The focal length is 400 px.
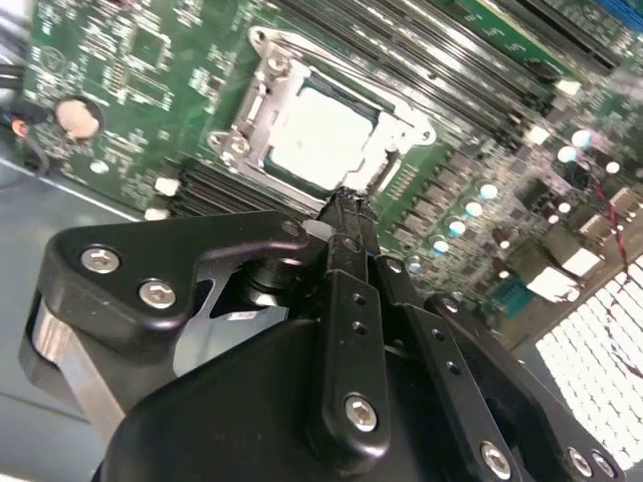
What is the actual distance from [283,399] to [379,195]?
16.9 centimetres

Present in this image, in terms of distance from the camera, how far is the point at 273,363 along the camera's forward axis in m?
0.072

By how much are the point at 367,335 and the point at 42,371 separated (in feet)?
0.208

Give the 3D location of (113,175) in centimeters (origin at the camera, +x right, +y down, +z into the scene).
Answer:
(-11.6, -3.6, 22.2)

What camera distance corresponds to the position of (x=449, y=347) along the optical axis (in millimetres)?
89

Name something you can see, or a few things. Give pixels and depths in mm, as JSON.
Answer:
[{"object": "cover", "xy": [262, 95], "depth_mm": 191}]

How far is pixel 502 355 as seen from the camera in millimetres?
103

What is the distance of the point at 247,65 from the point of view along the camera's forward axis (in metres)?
0.189

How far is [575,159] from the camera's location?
0.208m

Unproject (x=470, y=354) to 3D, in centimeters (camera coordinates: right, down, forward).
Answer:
(3.9, 3.0, 10.2)

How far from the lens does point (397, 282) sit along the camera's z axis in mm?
116

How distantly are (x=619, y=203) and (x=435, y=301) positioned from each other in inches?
6.11

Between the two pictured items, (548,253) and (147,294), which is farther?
(548,253)

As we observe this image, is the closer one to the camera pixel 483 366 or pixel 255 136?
pixel 483 366

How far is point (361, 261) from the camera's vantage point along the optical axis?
0.115 m

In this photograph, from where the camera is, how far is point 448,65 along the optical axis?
0.185 meters

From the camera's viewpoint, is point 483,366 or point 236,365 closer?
point 236,365
